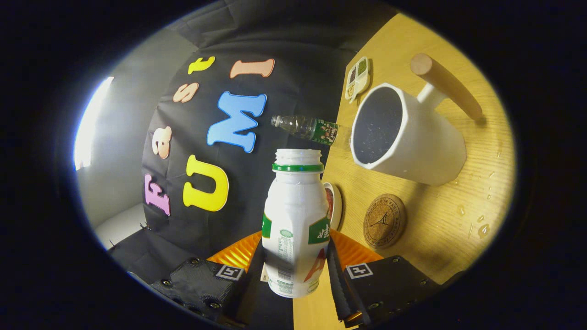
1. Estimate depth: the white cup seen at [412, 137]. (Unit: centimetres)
I'd estimate 8 centimetres.
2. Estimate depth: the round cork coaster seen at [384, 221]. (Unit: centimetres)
I'd estimate 20 centimetres.
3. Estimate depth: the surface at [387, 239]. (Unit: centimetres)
I'd estimate 17 centimetres.
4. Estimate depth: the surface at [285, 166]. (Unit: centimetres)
I'd estimate 10 centimetres.
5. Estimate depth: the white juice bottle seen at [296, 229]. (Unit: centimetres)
I'd estimate 9 centimetres.
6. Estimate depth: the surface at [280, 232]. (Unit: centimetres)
I'd estimate 10 centimetres.
